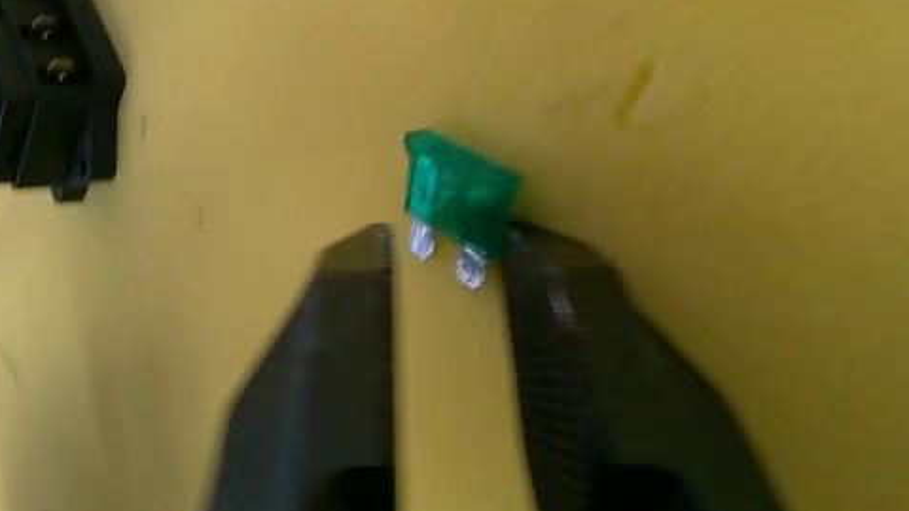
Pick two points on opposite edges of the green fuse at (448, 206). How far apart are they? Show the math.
Physical span ≈ 1.5 cm
Edges: (406, 185), (506, 237)
Apparent span = √((506 − 406)² + (237 − 185)²) = 113 px
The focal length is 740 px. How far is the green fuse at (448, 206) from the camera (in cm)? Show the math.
Distance = focal length × physical span ÷ apparent span = 740 × 1.5 ÷ 113 = 9.8 cm
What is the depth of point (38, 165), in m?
0.19
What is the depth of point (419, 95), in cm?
10.7
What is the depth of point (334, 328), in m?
0.07
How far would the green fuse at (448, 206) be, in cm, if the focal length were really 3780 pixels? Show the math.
Distance = focal length × physical span ÷ apparent span = 3780 × 1.5 ÷ 113 = 50.2 cm
